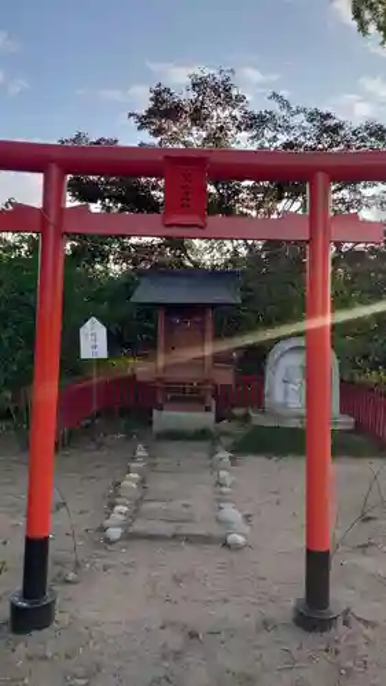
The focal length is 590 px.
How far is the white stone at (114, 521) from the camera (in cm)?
549.6
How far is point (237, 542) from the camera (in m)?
5.04
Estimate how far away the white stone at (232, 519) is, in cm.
560.2
